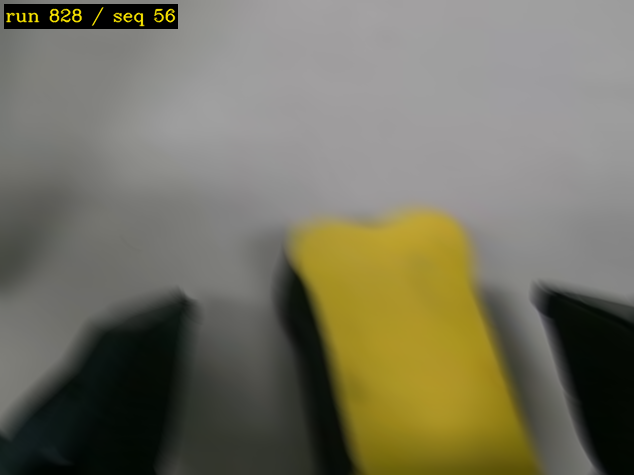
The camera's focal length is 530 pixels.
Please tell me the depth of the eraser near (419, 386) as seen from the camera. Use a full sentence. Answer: In this image, the depth of the eraser near (419, 386) is roughly 9 centimetres.
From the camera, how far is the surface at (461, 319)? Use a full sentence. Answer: The distance from the camera to the surface at (461, 319) is 10 centimetres.
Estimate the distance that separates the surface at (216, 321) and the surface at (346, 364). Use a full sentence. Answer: As the crow flies, the surface at (216, 321) to the surface at (346, 364) is 3 centimetres.
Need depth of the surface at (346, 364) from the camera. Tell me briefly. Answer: The depth at the surface at (346, 364) is 9 centimetres.
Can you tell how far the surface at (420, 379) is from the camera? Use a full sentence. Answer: The camera is separated from the surface at (420, 379) by 9 centimetres.
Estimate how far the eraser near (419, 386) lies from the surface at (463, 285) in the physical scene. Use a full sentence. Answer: The distance of the surface at (463, 285) from the eraser near (419, 386) is about 2 centimetres.
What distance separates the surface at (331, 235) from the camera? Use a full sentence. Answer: Along the camera's viewing axis, the surface at (331, 235) is 10 centimetres out.
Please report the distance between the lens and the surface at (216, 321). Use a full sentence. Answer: By my estimate, the surface at (216, 321) is 11 centimetres from the camera.
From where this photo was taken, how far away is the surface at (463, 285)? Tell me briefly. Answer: The depth at the surface at (463, 285) is 10 centimetres.
